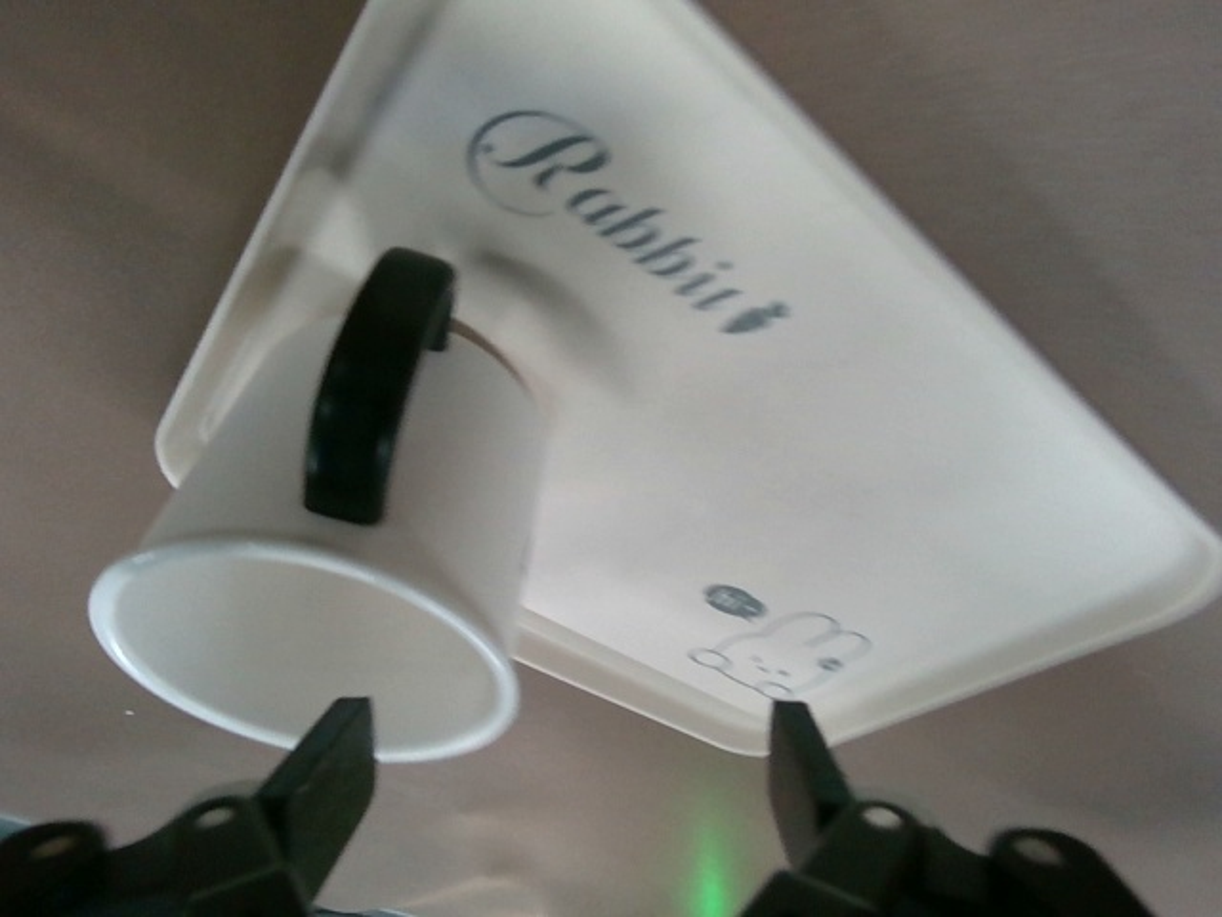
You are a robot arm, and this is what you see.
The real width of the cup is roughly 0.08 metres.
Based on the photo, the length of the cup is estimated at 0.12 metres.
